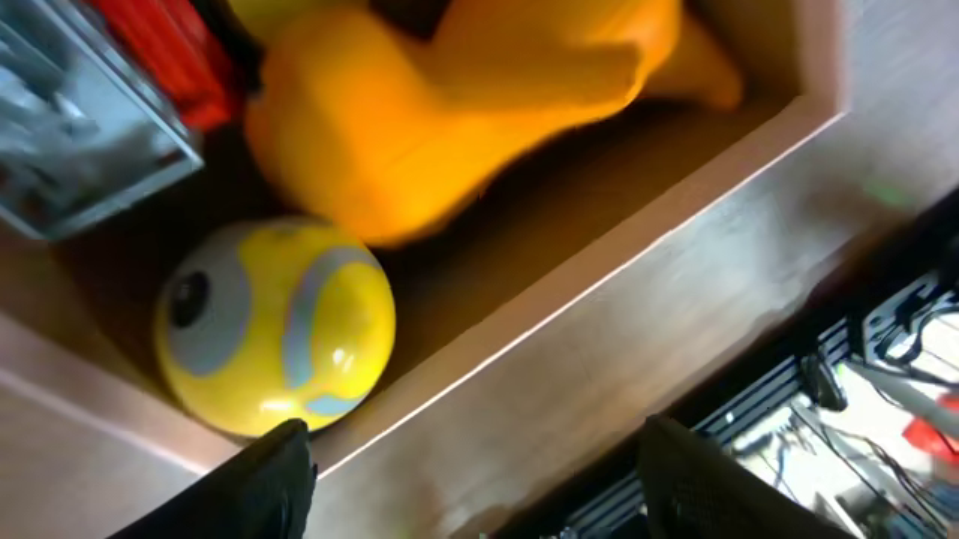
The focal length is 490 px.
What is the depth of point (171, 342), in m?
0.109
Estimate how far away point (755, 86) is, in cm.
14.1
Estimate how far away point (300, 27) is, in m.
0.123
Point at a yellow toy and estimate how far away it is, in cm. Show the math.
Pixel: (274, 327)
Edges: (157, 339), (394, 313)
Span in the image = sqrt((394 - 157)^2 + (339 - 313)^2) = 238 px
True span ≈ 5.4 cm
Distance = focal length * true span / span in the image = 490 * 5.4 / 238 = 11.1 cm
